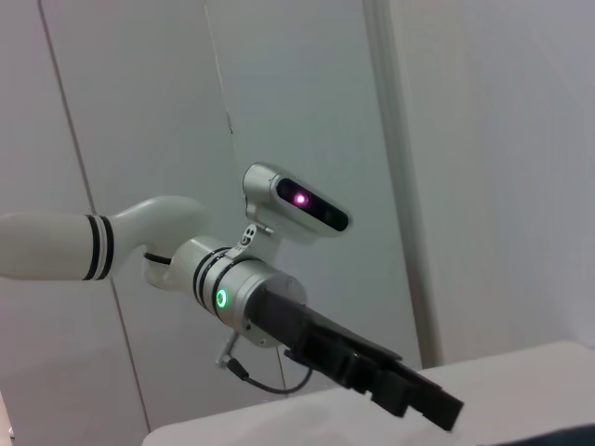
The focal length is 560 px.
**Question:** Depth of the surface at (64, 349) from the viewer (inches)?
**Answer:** 59.0 in or so.

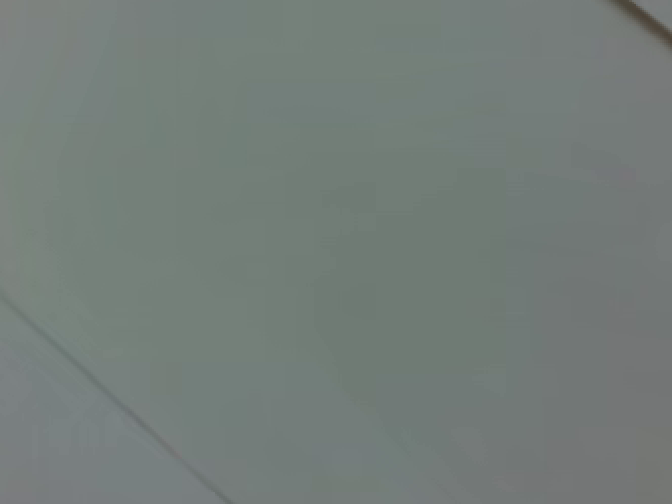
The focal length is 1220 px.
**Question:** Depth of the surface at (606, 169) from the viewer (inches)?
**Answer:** 16.0 in or so.

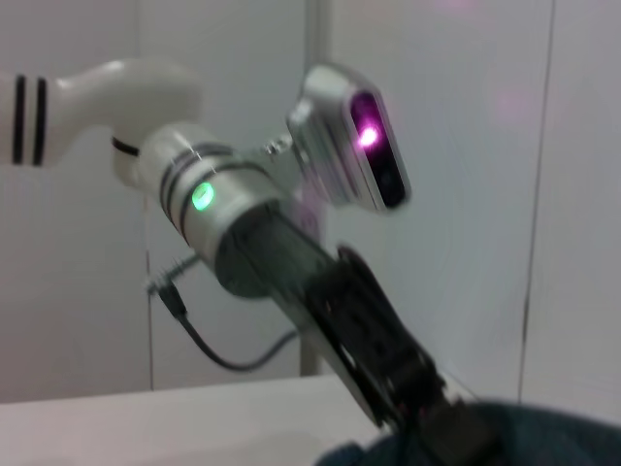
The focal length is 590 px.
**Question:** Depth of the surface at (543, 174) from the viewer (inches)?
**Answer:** 21.2 in or so.

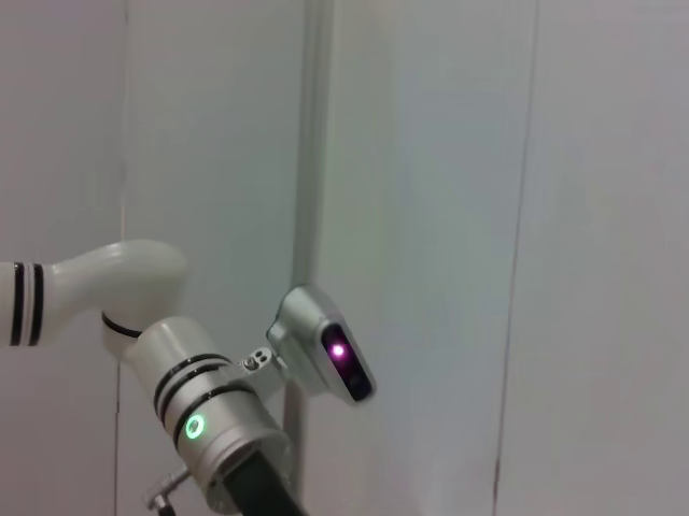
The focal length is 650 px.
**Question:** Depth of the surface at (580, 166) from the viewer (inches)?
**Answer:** 21.5 in or so.

